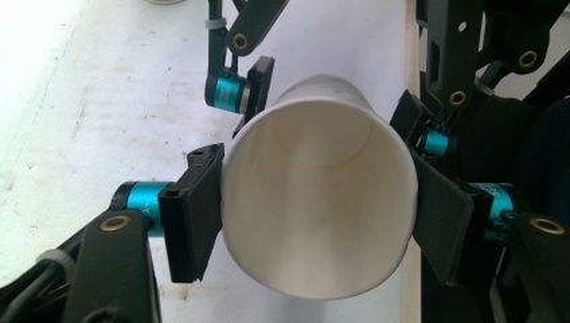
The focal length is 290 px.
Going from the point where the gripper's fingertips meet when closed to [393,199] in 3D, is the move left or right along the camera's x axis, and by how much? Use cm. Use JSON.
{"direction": "right", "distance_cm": 2.6}

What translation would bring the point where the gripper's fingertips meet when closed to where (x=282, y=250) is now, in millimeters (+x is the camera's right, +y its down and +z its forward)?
(-10, 24, -12)

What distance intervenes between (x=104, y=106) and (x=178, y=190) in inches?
8.53

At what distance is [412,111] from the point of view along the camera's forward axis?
11.6 centimetres

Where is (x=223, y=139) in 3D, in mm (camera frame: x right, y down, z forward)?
(-48, -17, 228)

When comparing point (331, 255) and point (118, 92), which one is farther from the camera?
point (118, 92)

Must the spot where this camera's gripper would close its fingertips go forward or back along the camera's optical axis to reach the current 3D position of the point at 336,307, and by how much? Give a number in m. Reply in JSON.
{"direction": "forward", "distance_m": 0.073}

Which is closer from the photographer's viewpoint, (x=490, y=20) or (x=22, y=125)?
(x=490, y=20)

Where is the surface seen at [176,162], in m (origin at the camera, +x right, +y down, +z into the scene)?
(-0.083, 0.001, 0.223)

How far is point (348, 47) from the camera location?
0.249 m

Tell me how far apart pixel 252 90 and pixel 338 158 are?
0.213ft

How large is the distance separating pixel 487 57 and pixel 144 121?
22.8cm

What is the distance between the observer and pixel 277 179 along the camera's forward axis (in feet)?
0.447

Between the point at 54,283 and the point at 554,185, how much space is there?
33.7cm

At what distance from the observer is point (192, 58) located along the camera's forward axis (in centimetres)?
25.3

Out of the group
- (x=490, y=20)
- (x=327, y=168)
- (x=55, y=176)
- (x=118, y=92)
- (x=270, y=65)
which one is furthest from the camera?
(x=118, y=92)

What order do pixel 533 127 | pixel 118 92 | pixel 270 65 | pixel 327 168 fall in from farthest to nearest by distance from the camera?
pixel 533 127, pixel 118 92, pixel 327 168, pixel 270 65

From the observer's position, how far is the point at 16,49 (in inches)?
10.44

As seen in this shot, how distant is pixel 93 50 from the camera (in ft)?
0.856

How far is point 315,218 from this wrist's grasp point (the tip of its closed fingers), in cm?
1.9

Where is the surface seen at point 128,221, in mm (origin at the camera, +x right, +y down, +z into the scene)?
(-37, 14, 69)

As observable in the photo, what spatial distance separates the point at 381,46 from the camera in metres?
0.248

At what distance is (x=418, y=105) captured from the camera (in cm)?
11.3

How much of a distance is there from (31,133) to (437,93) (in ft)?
0.964

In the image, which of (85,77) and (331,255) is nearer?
(331,255)

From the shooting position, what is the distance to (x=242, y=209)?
0.100 metres
